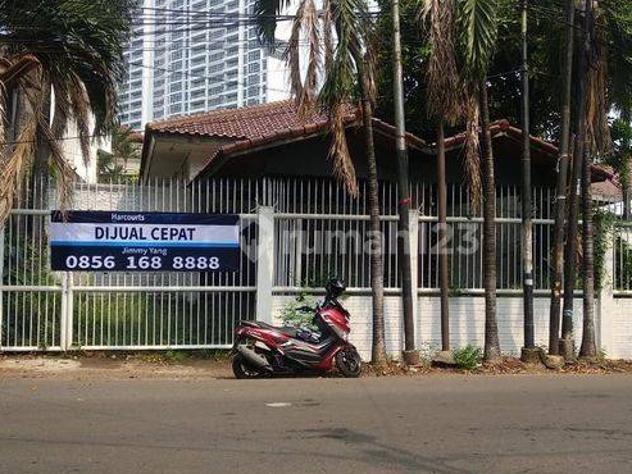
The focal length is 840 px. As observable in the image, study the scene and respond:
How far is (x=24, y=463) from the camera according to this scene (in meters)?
6.30

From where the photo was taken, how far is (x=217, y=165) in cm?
1490

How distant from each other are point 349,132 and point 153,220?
4.04 m

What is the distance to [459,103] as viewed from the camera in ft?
40.2

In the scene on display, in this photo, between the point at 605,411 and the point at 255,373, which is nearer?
the point at 605,411

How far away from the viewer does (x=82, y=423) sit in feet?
25.9

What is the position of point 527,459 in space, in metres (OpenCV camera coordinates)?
(1.65, 1.74, 6.50)

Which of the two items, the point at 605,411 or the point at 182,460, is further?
the point at 605,411

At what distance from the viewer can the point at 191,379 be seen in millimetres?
11427

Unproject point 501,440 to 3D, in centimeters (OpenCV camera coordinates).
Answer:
(160, 175, 720)

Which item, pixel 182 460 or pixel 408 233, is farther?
pixel 408 233

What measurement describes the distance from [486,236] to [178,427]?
21.3ft

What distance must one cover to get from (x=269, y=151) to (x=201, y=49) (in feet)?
13.8

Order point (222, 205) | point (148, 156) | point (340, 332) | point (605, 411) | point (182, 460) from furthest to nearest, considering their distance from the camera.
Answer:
1. point (148, 156)
2. point (222, 205)
3. point (340, 332)
4. point (605, 411)
5. point (182, 460)

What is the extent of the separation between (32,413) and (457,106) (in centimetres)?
708

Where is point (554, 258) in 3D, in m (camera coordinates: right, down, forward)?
(3.74, 0.33, 13.04)

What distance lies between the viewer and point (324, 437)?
7311 millimetres

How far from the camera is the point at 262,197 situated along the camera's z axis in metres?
13.4

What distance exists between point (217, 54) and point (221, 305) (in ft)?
28.1

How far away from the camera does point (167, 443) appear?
699 cm

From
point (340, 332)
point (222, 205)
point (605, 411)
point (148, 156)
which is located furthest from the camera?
point (148, 156)

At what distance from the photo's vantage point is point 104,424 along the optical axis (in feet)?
25.6

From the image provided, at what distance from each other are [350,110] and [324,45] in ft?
10.7
